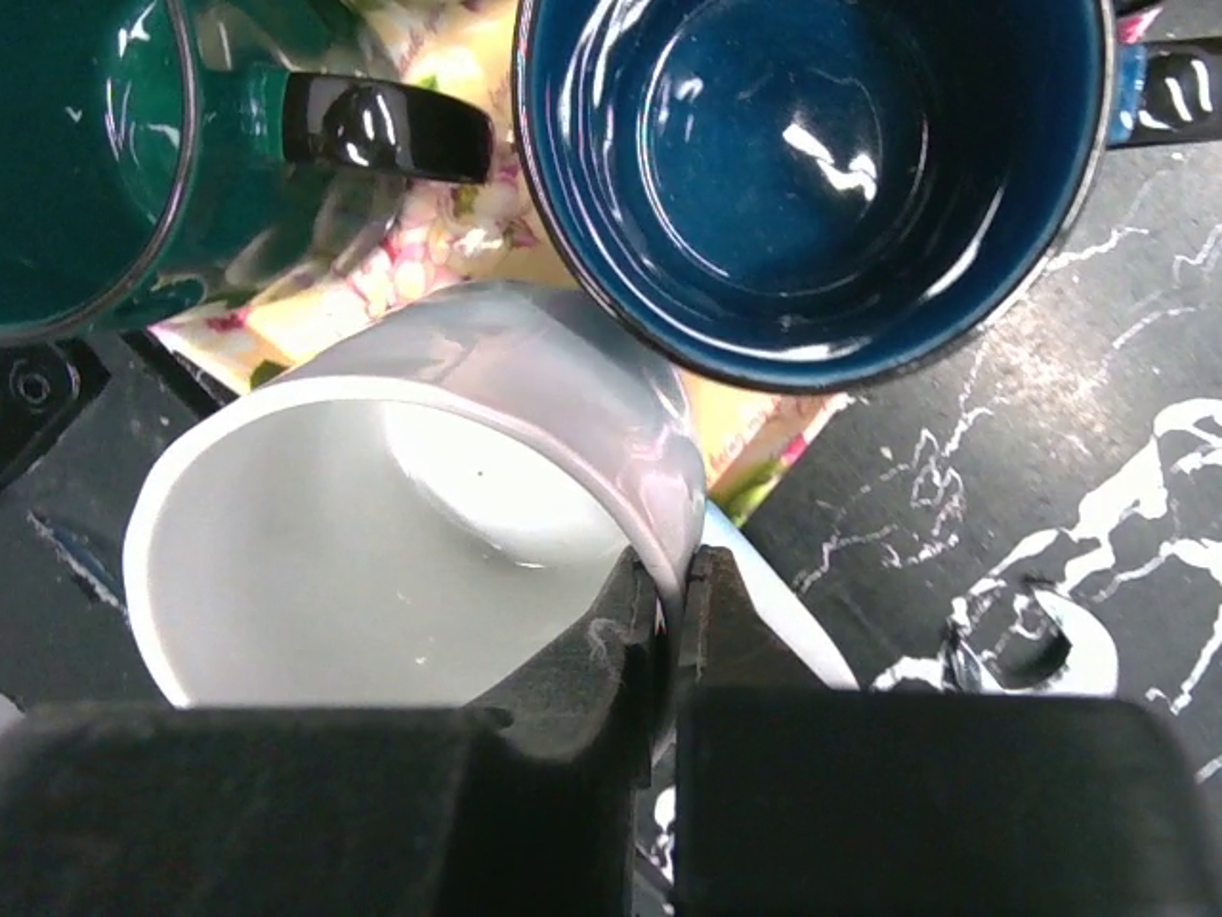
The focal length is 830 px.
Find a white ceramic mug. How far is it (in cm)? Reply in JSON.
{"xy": [384, 524], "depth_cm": 17.1}
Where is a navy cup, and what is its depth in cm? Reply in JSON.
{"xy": [812, 161], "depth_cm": 19.7}
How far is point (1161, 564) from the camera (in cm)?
22.8
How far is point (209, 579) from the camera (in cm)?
13.5
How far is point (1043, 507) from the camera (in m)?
0.226
